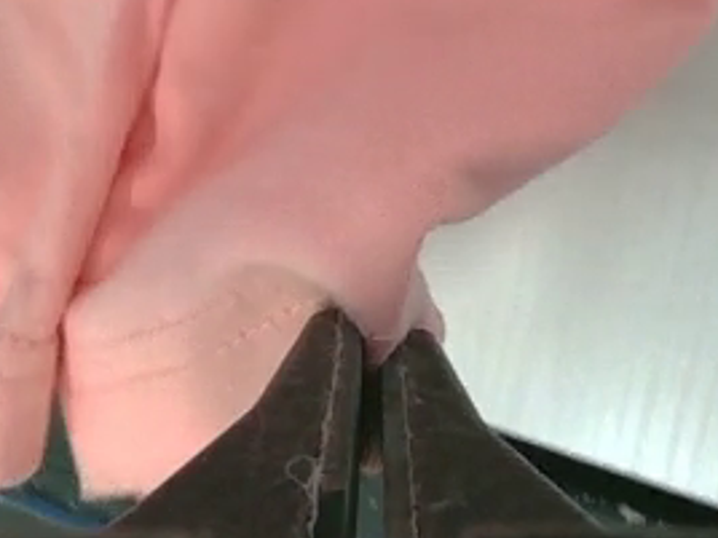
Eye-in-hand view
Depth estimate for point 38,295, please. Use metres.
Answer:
0.184 metres
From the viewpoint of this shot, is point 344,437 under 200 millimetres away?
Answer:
yes
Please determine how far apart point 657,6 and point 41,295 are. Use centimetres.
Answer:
10.4 centimetres
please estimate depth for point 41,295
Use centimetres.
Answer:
18.4 centimetres
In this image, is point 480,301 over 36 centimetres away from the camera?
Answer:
no
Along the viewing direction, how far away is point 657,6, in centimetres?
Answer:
16.7 centimetres
